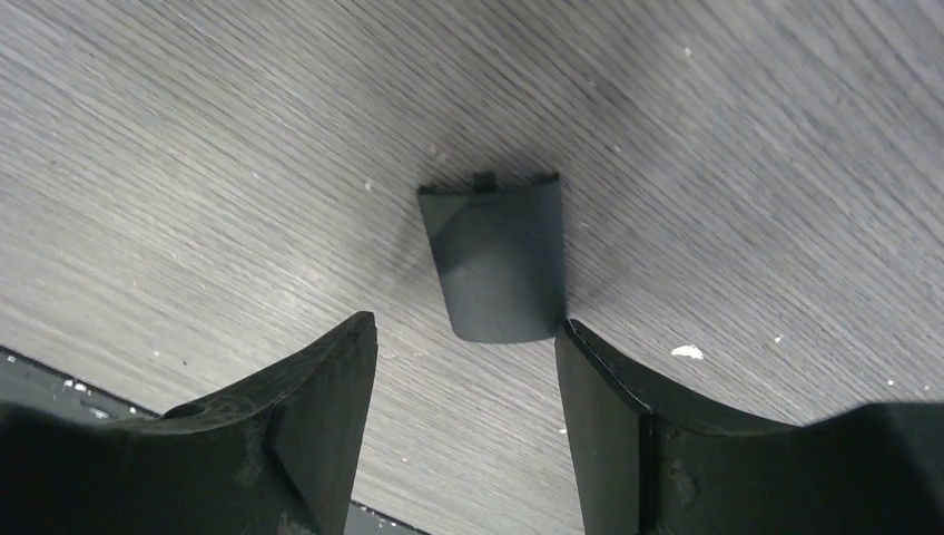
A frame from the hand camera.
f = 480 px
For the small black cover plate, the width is 0.04 m.
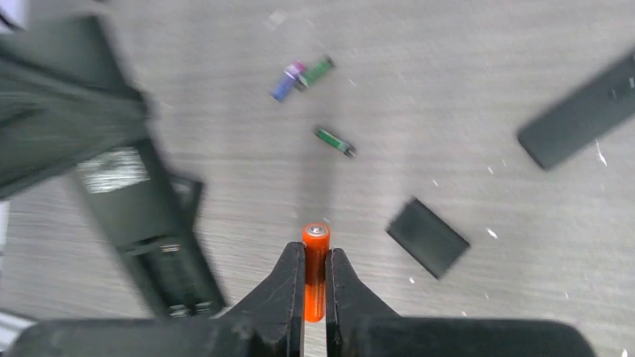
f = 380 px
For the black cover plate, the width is 0.04 m.
